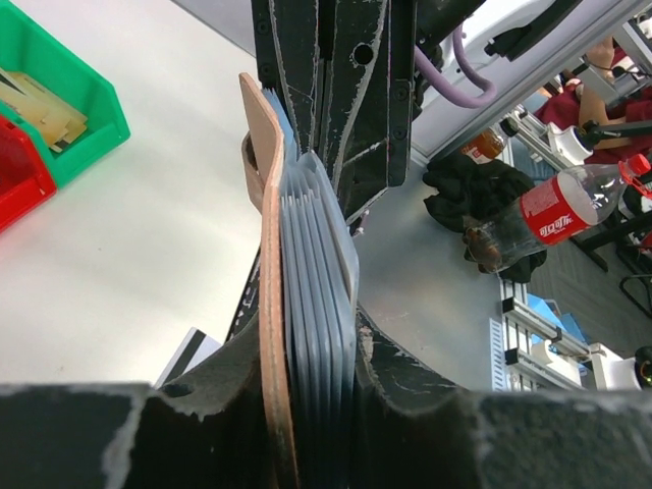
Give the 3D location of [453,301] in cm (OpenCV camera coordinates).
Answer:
(23.2, 10.3, 80.5)

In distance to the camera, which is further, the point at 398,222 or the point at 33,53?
the point at 398,222

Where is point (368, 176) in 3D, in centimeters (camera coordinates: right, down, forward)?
(2.0, -3.2, 21.1)

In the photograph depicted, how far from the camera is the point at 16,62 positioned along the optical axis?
0.502m

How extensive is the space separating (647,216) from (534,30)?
4.028m

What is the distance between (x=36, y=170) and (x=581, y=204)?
768 millimetres

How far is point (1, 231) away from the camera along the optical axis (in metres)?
0.436

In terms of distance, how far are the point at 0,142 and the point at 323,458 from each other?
479mm

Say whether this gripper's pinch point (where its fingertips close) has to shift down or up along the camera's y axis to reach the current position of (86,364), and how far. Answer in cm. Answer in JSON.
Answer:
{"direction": "down", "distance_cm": 9.9}

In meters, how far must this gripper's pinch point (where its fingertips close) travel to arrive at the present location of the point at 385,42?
0.114

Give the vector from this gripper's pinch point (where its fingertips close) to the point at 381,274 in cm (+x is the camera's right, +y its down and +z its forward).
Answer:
(9.5, 3.1, 57.8)

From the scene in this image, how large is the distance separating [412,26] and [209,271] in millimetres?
420

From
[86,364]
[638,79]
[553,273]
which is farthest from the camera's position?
[553,273]

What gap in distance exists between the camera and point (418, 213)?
0.867 meters

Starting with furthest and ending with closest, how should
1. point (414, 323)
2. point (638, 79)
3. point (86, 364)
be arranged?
point (638, 79)
point (414, 323)
point (86, 364)

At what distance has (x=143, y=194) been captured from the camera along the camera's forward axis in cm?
54.5

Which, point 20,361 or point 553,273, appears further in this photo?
point 553,273

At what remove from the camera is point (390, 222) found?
804 millimetres

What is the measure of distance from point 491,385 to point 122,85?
74.9cm

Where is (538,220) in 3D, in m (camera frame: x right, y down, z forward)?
(0.364, -0.041, 0.759)

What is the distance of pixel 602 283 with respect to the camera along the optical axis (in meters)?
3.400

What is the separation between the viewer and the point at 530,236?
0.789 meters

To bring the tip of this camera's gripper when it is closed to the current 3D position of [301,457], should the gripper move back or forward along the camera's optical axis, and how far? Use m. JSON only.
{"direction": "back", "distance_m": 0.059}

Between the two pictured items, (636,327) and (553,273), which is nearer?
(553,273)

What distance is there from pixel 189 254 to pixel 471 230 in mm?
579

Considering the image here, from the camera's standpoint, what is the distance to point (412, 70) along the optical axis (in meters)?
0.203

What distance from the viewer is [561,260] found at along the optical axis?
3.159 m
